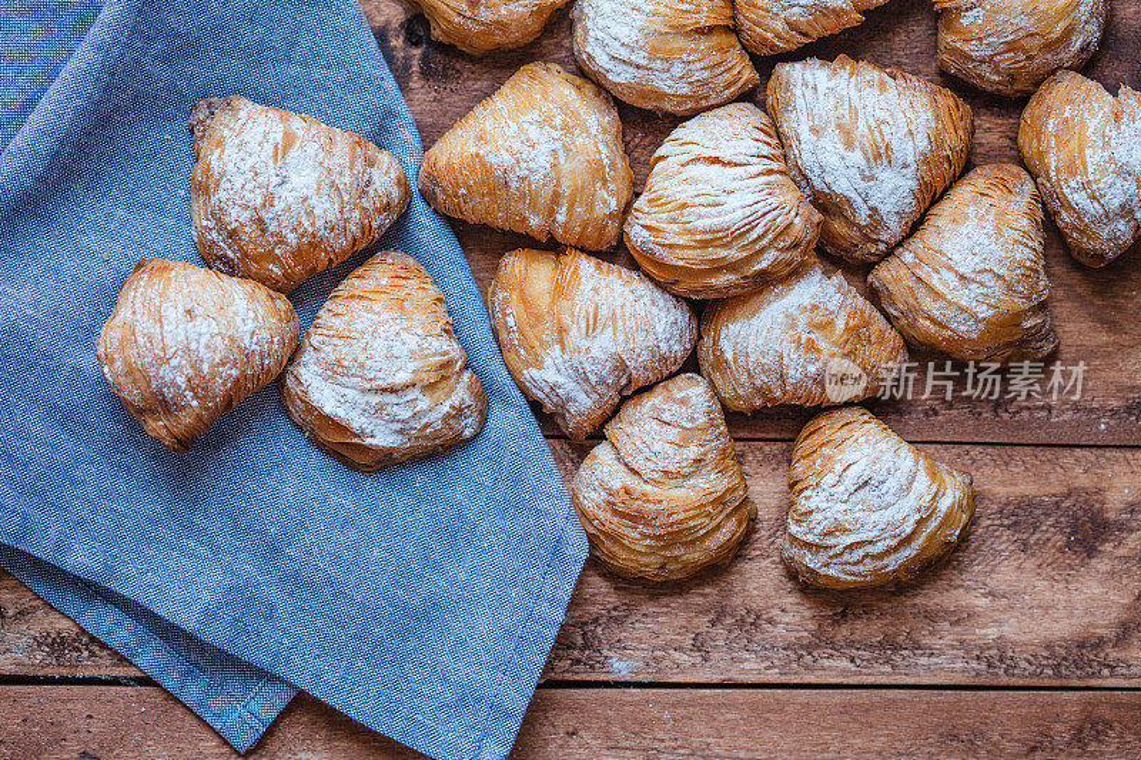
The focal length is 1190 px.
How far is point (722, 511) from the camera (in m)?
0.608
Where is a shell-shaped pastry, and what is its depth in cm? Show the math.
Pixel: (287, 193)
Edges: (196, 170), (395, 218)
Size in pixels = √((395 − 196)² + (218 − 170)²) = 205 px
Physical size ≈ 9.8 cm
Depth = focal length × physical size / size in pixels = 1190 × 9.8 / 205 = 56.9 cm
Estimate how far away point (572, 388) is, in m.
0.599
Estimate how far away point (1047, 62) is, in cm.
60.5
